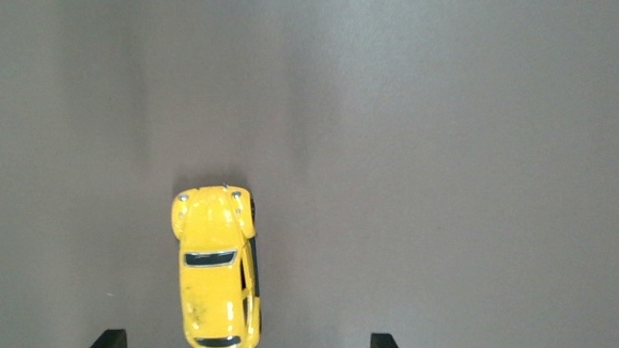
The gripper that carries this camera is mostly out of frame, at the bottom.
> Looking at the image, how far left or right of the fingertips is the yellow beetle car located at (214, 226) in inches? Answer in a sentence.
In the left-right direction, the yellow beetle car is displaced from the claw by 1.0 in to the left.
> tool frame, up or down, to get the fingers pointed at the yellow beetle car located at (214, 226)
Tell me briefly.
Move the gripper up.
